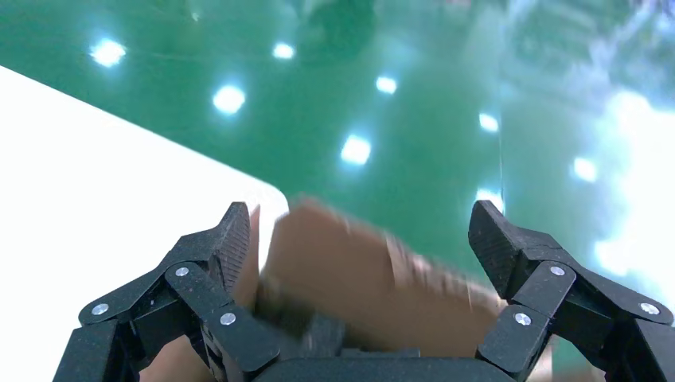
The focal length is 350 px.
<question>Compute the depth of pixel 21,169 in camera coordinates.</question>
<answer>43.8cm</answer>
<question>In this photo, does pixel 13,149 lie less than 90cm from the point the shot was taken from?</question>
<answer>yes</answer>
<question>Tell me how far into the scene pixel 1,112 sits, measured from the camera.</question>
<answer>48.0cm</answer>
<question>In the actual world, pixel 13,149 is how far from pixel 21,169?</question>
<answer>4.0cm</answer>
